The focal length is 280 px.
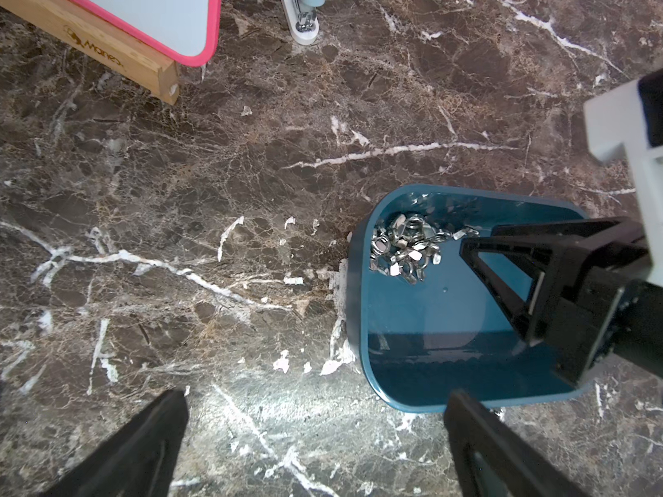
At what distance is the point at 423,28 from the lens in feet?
1.01

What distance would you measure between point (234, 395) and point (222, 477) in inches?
2.52

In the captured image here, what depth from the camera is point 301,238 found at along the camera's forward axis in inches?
10.16

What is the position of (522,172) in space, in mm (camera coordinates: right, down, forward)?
(221, -83, 338)

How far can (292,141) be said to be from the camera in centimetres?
25.9

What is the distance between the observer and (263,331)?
0.802 ft

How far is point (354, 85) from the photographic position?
0.28 m

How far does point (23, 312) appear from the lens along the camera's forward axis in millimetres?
193

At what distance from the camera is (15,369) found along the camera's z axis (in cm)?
19.1

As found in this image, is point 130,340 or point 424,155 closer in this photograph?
point 130,340

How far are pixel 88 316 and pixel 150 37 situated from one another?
0.642 ft

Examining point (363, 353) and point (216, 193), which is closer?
point (363, 353)

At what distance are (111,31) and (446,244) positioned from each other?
317 mm

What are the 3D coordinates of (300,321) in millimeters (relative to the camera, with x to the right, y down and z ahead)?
(-29, 63, 255)

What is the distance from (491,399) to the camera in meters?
0.23

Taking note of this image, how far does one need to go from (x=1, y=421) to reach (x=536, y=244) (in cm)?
38.3

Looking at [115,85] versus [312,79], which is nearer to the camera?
[115,85]

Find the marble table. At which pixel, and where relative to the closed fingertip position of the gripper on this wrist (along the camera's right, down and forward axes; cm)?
(141, 215), offset (-15.1, -7.6, 12.4)
